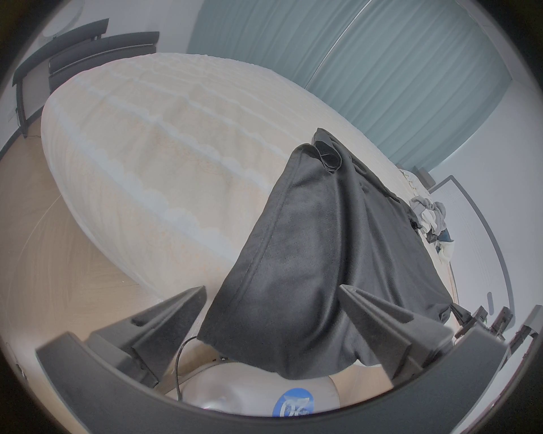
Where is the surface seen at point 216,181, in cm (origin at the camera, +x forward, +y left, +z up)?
(12.4, 4.8, 3.2)

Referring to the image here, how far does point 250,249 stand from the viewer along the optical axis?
0.105 m

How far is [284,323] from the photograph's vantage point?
0.299 ft

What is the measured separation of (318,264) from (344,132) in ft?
2.093

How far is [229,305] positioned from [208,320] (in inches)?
0.67

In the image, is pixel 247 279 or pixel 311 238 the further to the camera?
pixel 311 238

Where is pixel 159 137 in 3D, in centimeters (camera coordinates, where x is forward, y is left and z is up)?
(11.6, 11.4, 8.1)

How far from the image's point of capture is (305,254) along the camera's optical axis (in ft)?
0.392

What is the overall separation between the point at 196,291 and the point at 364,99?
180.0 centimetres

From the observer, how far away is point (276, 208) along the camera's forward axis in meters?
0.131

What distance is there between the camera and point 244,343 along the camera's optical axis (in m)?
0.080

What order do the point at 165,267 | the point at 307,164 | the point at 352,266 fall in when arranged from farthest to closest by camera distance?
the point at 307,164 > the point at 352,266 > the point at 165,267

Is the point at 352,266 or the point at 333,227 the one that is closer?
the point at 352,266

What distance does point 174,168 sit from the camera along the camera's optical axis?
110 mm

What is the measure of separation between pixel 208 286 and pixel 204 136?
0.153 meters

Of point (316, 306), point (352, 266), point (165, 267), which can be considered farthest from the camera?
point (352, 266)

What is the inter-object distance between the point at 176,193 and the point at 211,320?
95 mm

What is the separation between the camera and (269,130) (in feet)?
0.702

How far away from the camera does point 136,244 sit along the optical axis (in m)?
0.079

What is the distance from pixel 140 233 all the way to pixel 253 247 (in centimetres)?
8.4

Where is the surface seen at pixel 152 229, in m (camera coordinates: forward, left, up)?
(0.086, 0.084, -0.009)

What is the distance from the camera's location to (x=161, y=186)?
0.099 metres
